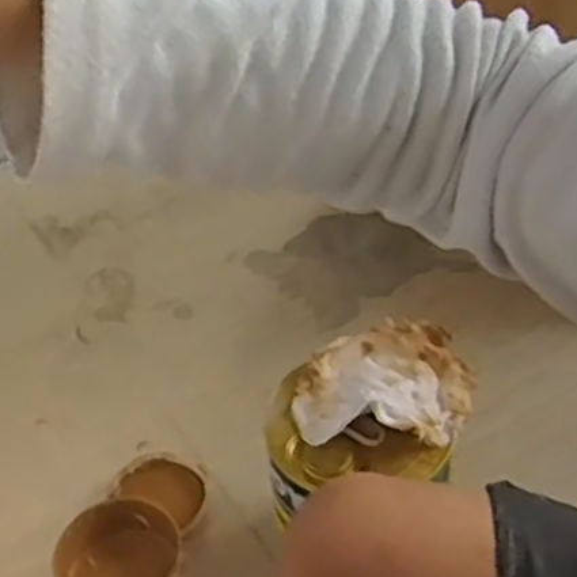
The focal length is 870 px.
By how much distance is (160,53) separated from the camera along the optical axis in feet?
0.938

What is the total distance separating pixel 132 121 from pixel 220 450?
0.736 meters

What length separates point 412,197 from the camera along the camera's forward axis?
0.376 meters

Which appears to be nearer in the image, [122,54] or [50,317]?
[122,54]

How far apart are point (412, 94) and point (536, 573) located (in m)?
0.315

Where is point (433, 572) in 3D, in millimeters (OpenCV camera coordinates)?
(87, 170, 515)

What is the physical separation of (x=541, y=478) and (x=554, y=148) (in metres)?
0.741

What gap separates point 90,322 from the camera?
3.786 feet

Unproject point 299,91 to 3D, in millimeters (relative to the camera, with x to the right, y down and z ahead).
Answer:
(4, -73, 322)

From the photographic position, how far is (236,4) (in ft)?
0.988

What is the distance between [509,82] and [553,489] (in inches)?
28.48

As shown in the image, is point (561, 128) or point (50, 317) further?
point (50, 317)

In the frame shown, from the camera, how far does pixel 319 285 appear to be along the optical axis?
3.852ft

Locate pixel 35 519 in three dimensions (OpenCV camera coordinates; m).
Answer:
(-0.274, 0.250, 0.932)

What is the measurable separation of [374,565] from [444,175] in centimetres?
26.4

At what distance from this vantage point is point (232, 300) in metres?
1.180

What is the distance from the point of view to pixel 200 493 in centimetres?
95.2

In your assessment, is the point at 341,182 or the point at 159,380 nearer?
the point at 341,182

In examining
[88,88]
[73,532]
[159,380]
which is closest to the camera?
[88,88]

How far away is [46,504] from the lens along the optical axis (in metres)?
0.946

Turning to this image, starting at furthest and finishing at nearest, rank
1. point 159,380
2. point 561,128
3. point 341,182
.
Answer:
1. point 159,380
2. point 341,182
3. point 561,128

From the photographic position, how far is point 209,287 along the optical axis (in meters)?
1.201

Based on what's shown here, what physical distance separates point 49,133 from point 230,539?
69.7 centimetres
